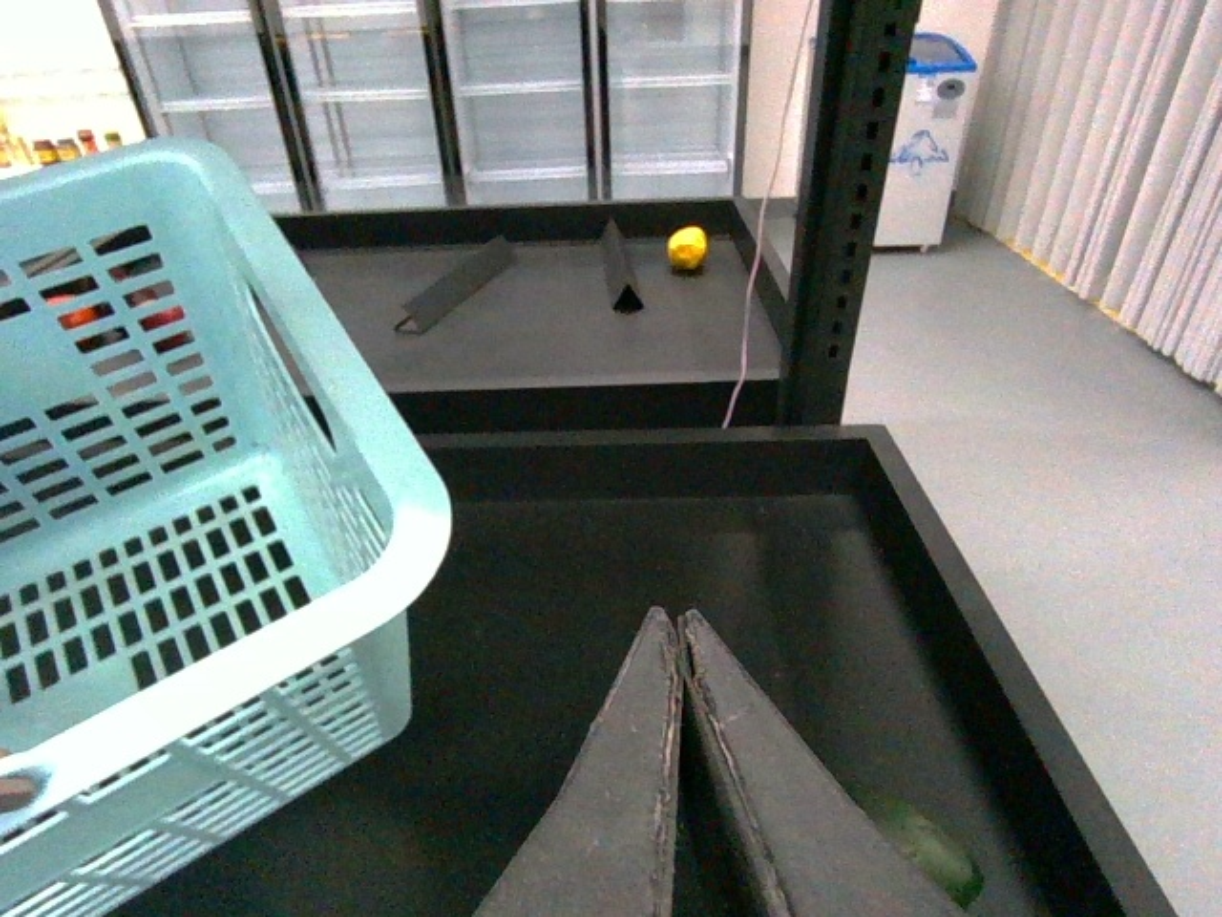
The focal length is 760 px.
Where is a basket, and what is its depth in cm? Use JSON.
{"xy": [230, 480], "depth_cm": 44.8}
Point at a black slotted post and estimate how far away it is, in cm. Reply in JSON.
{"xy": [839, 211], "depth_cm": 65.7}
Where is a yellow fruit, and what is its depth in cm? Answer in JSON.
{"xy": [688, 247], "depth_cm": 126.7}
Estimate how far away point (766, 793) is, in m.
0.067
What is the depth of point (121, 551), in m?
0.424
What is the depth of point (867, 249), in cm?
68.0
